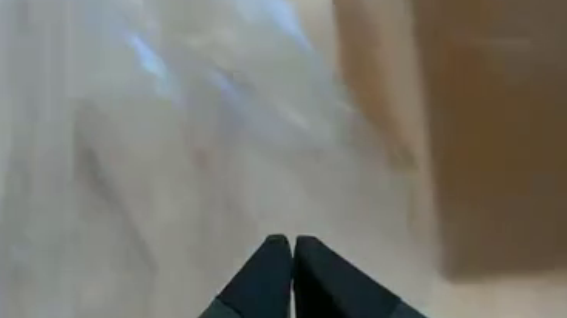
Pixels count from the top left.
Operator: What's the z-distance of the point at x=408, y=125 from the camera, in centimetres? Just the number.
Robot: 35.7
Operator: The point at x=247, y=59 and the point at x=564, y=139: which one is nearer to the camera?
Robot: point at x=564, y=139
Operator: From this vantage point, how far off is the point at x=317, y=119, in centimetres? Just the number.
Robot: 33.6
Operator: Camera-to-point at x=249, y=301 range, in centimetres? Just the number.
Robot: 7.2
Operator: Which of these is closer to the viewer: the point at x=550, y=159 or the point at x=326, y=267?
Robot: point at x=326, y=267
